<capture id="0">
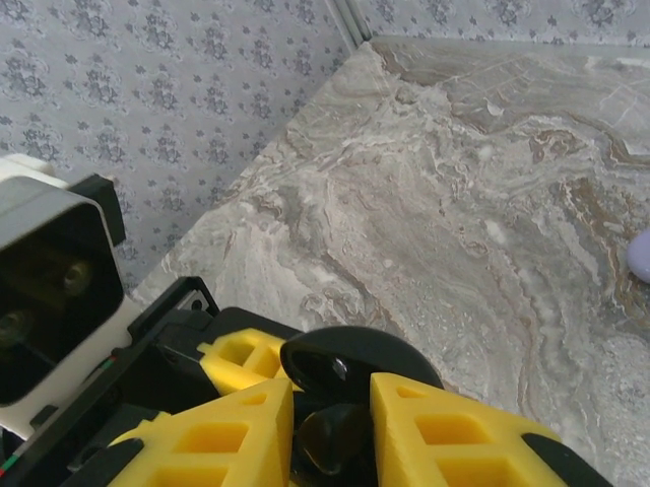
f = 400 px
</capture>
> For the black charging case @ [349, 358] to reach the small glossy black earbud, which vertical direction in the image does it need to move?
down
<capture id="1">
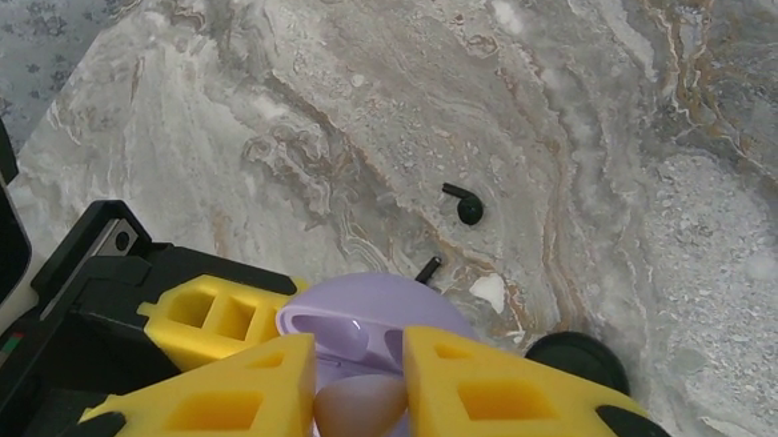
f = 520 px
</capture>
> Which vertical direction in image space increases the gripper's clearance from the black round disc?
up
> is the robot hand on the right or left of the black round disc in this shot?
left
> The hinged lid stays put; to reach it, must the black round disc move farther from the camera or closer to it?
closer
